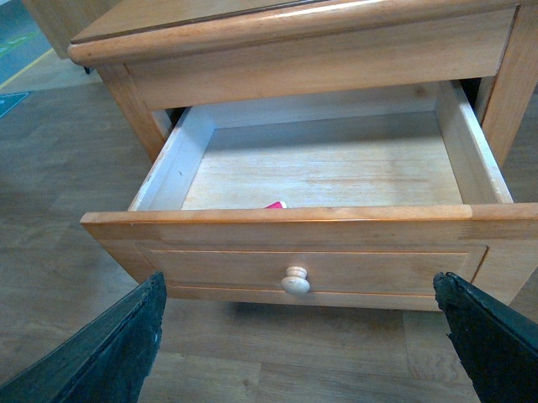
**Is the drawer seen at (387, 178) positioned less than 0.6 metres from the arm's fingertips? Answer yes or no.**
Yes.

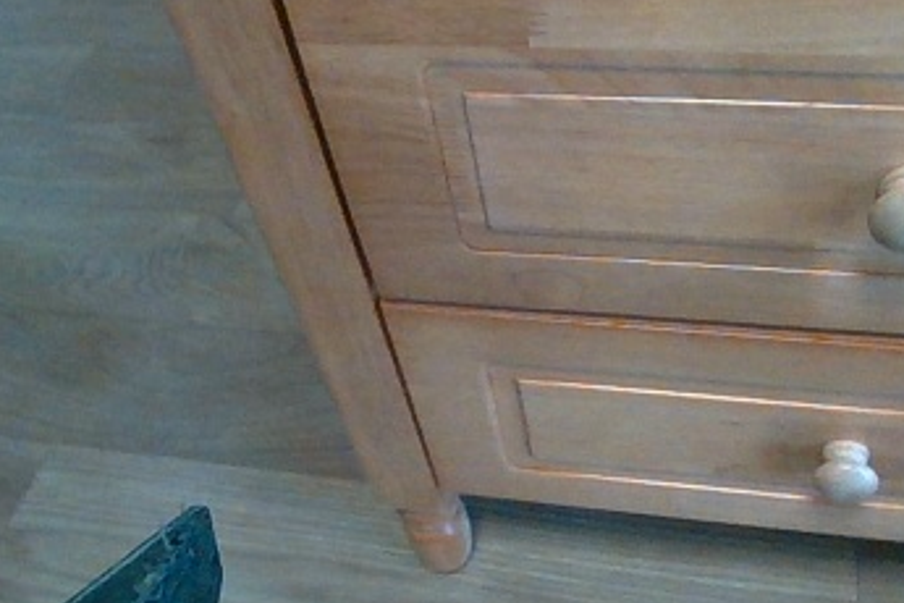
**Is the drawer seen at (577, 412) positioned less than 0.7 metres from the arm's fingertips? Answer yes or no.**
Yes.

